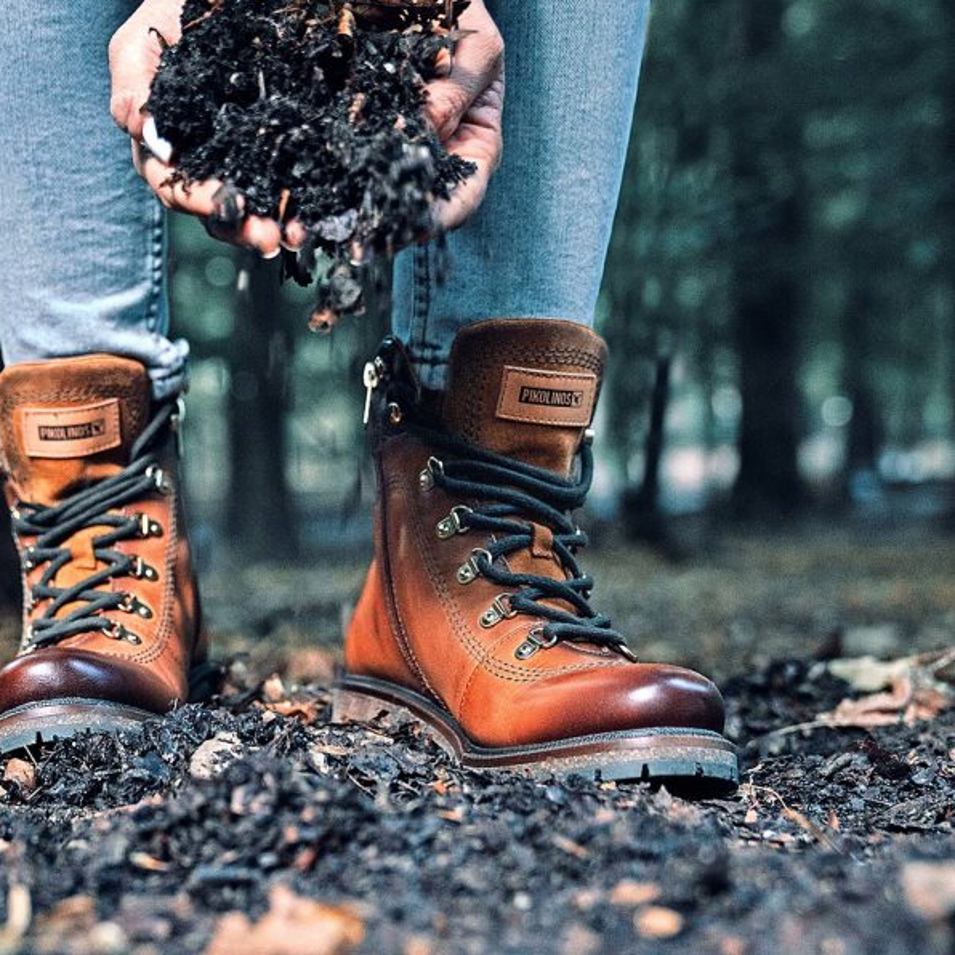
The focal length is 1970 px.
Width of the brown leather ankle boot located at x=508, y=576 greater than 200 millimetres?
no
How much is the distance from the handful of dark soil located at x=311, y=116 to the brown leather ankle boot located at x=508, y=576, in millimeters?
240
